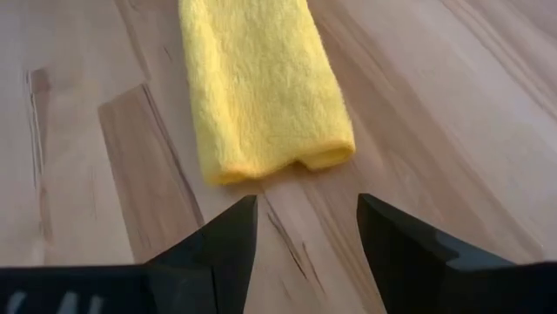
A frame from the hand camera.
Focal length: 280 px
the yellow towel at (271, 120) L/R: Left.
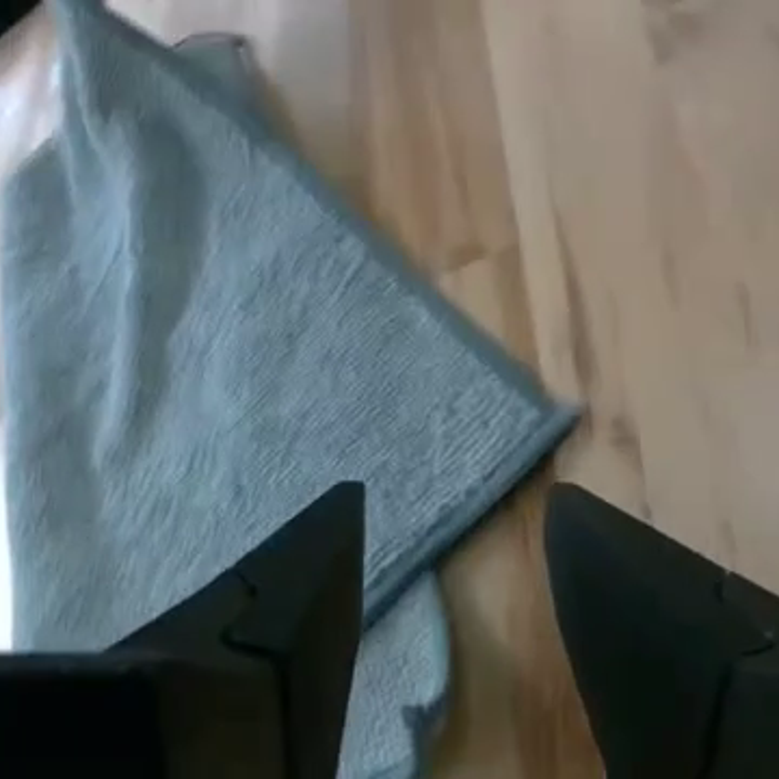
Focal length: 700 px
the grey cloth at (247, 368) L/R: Left.
